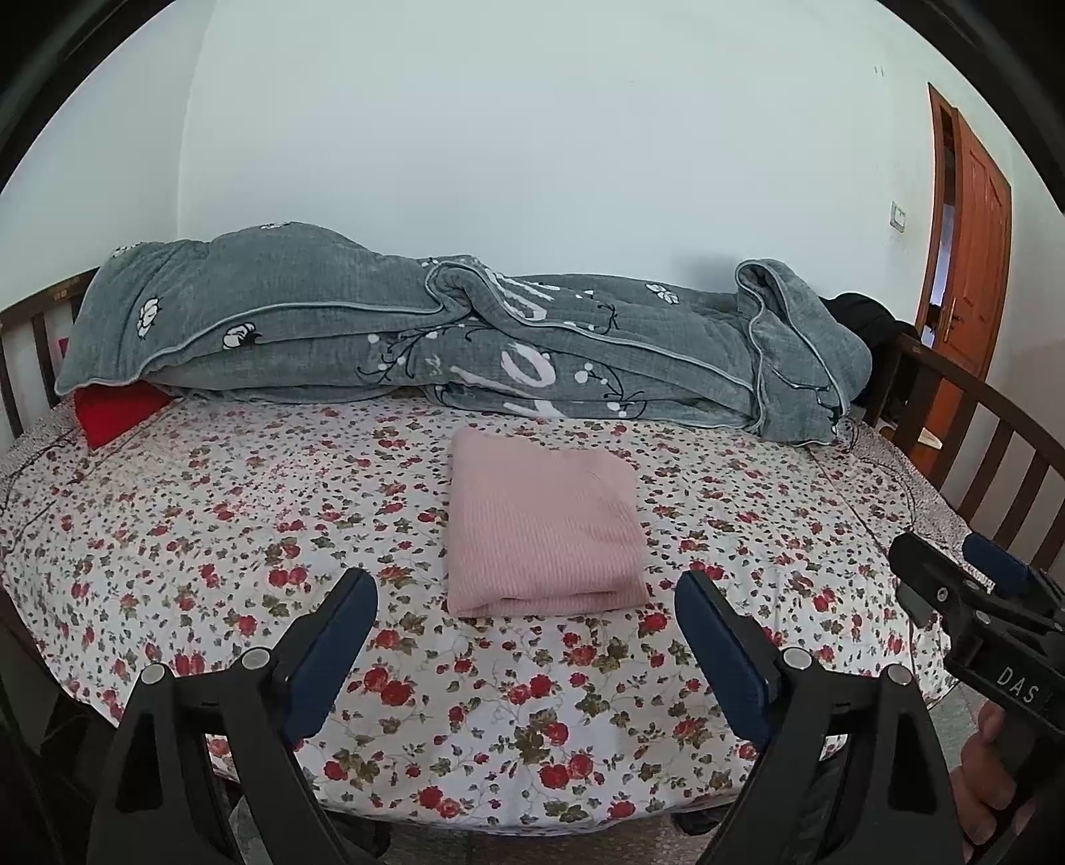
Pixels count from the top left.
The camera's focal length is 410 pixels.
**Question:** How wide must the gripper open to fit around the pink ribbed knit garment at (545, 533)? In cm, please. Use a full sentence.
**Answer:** The breadth of the pink ribbed knit garment at (545, 533) is about 17.9 cm.

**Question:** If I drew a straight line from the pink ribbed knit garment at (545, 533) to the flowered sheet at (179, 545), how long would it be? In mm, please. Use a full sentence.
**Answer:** The distance separating the pink ribbed knit garment at (545, 533) and the flowered sheet at (179, 545) is roughly 413 mm.

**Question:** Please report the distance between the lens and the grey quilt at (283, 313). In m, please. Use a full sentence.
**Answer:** The camera is separated from the grey quilt at (283, 313) by 0.553 m.

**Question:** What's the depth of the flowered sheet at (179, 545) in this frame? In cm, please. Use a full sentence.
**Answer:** In this image, the depth of the flowered sheet at (179, 545) is roughly 33.5 cm.

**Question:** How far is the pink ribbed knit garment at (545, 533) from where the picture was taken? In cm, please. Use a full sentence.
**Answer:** The depth of the pink ribbed knit garment at (545, 533) is 35.6 cm.

